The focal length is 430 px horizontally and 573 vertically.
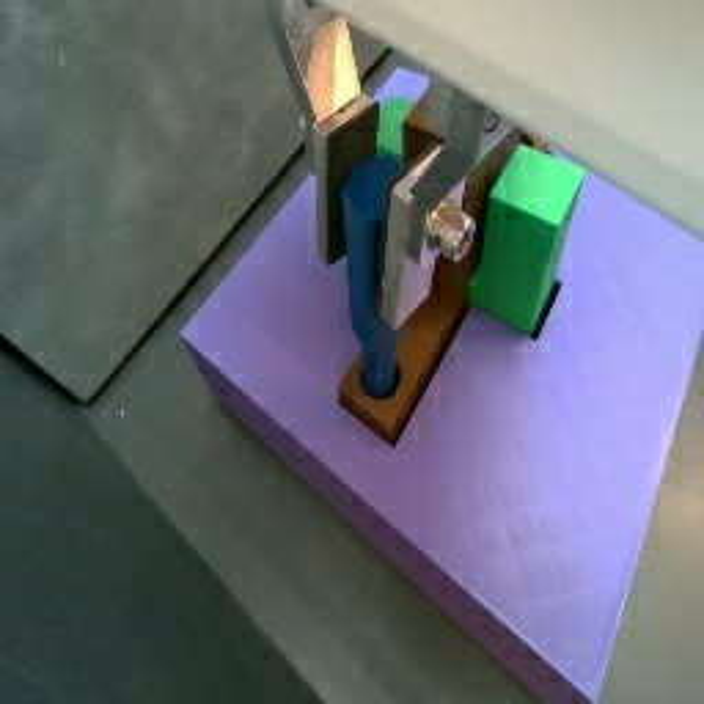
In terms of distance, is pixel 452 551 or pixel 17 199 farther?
pixel 17 199

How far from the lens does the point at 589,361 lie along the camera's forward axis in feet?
0.671

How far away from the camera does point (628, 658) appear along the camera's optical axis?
0.196 m

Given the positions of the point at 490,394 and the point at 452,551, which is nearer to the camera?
the point at 452,551

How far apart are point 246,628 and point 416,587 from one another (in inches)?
3.47

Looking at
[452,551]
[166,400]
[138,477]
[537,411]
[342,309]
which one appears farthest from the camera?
[166,400]

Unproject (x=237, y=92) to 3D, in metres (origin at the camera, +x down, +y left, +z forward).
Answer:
(-0.165, 0.088, 0.358)

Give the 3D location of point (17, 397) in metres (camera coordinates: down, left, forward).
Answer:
(0.018, 0.188, 0.247)

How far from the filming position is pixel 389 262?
0.425 feet

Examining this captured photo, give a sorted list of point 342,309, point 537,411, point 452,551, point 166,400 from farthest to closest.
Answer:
point 166,400, point 342,309, point 537,411, point 452,551

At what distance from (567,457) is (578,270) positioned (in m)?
0.084

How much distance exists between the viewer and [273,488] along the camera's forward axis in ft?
0.838

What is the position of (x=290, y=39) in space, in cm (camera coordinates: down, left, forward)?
(-6.4, 1.4, 11.5)

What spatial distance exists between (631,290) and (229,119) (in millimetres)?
302

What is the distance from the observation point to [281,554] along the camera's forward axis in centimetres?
23.8

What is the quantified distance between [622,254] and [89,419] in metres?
0.342

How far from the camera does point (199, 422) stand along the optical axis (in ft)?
0.931

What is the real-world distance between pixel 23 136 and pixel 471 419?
1.029ft

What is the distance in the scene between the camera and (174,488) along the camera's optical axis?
0.870 feet

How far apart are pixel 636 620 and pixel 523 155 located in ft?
0.564

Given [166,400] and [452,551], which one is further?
[166,400]

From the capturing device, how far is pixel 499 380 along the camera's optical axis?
20.7 cm

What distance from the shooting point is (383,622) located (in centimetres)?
21.6
